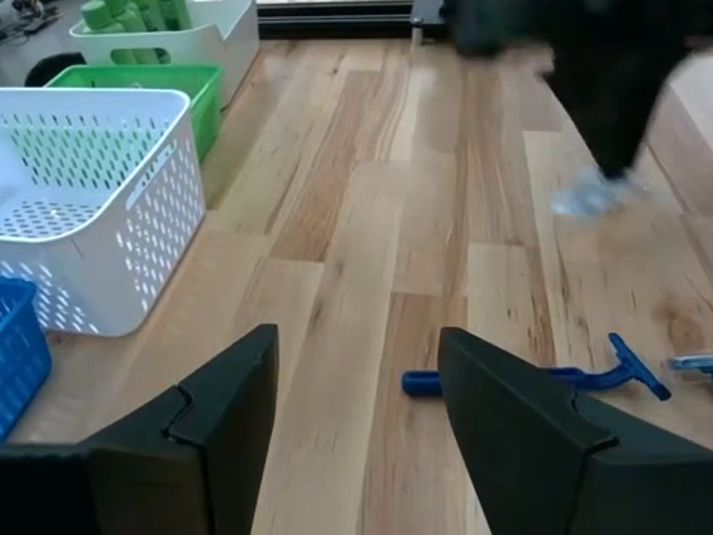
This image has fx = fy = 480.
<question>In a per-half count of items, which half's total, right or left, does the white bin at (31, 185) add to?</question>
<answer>left</answer>
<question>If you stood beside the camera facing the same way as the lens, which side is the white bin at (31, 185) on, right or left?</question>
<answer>left</answer>
